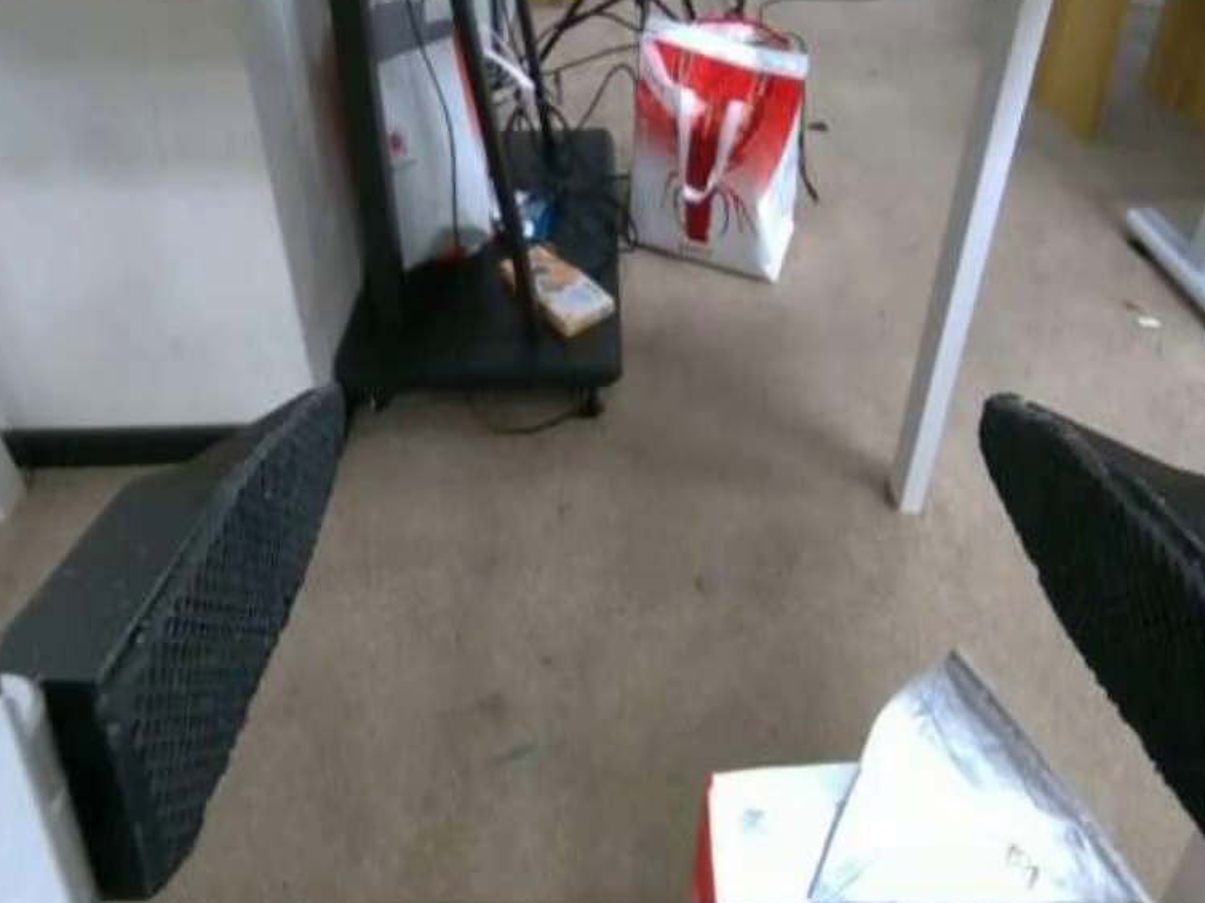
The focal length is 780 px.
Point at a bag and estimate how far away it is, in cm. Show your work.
Location: (719, 80)
Edges: (635, 139), (798, 153)
Apparent size = √((798 - 635)² + (153 - 139)²) = 164 px
Physical size ≈ 28.4 cm
Depth = focal length · physical size / apparent size = 780 · 28.4 / 164 = 135.1 cm
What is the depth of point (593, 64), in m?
2.119
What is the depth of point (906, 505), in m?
1.016
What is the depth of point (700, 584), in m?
0.950
